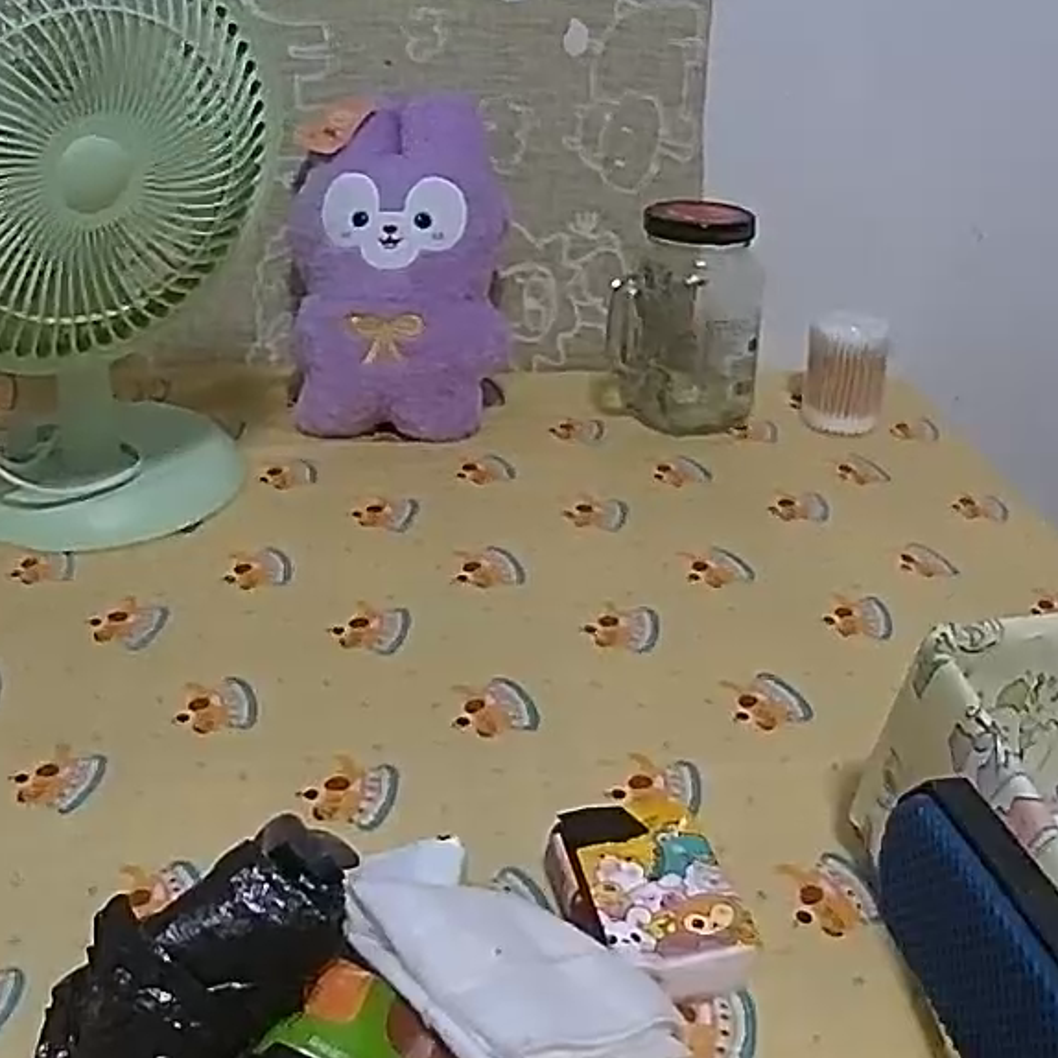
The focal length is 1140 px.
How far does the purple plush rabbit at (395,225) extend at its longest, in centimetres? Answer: Looks like 22.0cm.
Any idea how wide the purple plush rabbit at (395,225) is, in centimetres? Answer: 12.1cm
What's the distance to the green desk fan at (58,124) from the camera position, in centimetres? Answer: That's 47.5cm.
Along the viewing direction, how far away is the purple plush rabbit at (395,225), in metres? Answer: It's 0.697m away.
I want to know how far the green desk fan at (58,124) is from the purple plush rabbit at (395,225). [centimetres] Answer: Best guess: 26.8cm.
